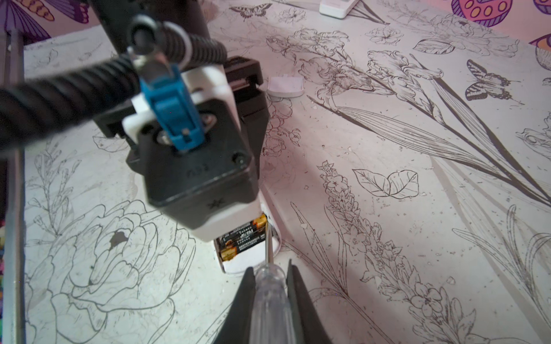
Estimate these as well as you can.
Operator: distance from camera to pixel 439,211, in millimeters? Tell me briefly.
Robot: The depth of pixel 439,211 is 183 millimeters.
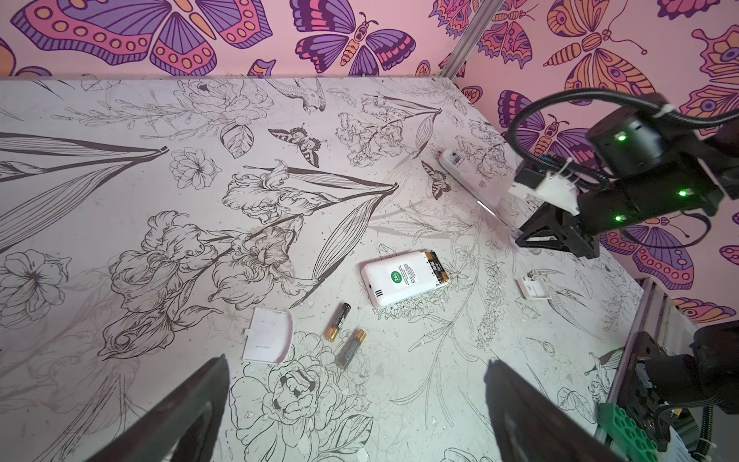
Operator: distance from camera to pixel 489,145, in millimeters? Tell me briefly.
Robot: The depth of pixel 489,145 is 694 millimeters.
